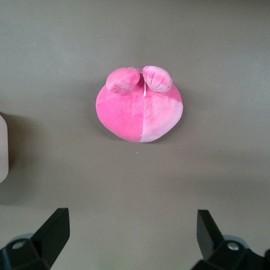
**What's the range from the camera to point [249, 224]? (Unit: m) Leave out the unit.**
0.586

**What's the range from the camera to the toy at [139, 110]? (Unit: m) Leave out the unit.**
0.410

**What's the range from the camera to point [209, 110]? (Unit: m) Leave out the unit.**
0.536

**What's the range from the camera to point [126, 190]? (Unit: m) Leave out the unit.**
0.590

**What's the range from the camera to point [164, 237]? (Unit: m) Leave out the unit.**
0.610

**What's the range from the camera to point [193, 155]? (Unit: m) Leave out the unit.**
0.560

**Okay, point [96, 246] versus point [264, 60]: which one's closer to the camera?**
point [264, 60]

